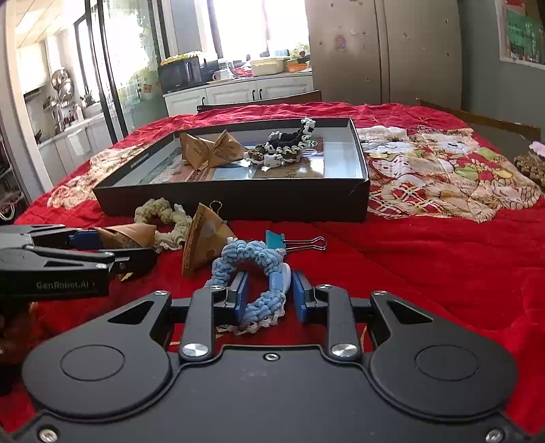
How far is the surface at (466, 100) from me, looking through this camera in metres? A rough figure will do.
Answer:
about 1.07 metres
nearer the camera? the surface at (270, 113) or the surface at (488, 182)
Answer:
the surface at (488, 182)
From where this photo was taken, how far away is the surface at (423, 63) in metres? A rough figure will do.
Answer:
about 1.04 metres
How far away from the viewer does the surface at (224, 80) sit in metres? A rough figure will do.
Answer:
about 1.80 metres
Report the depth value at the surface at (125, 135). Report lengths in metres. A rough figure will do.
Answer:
about 1.78 metres
